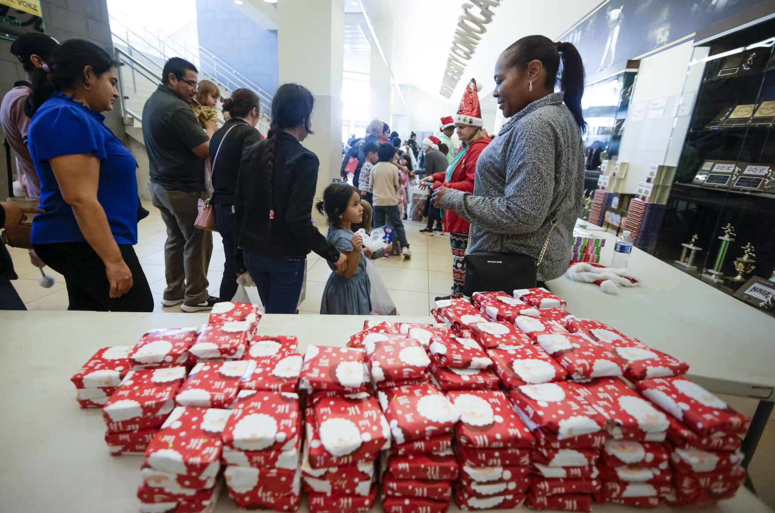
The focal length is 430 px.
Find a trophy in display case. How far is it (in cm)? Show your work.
Pixel: (721, 256)
Edges: (712, 282), (731, 223)
Size in the image = sqrt((731 - 712)^2 + (282 - 223)^2) = 62 px
Real size ≈ 34.1 cm
Distance = focal length * real size / size in the image = 430 * 34.1 / 62 = 236.5 cm
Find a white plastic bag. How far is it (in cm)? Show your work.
Pixel: (379, 293)
Edges: (367, 260), (386, 314)
Size in the image = sqrt((386 - 367)^2 + (314 - 260)^2) = 57 px
Real size ≈ 24.2 cm
Distance = focal length * real size / size in the image = 430 * 24.2 / 57 = 182.6 cm
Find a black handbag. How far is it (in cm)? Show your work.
Pixel: (501, 270)
Edges: (466, 279), (543, 259)
Size in the image = sqrt((543 - 466)^2 + (279 - 259)^2) = 80 px
Real size ≈ 22.9 cm
Distance = focal length * real size / size in the image = 430 * 22.9 / 80 = 123.1 cm
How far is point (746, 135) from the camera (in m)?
2.260
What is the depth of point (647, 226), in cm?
282.3
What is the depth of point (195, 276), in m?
2.161
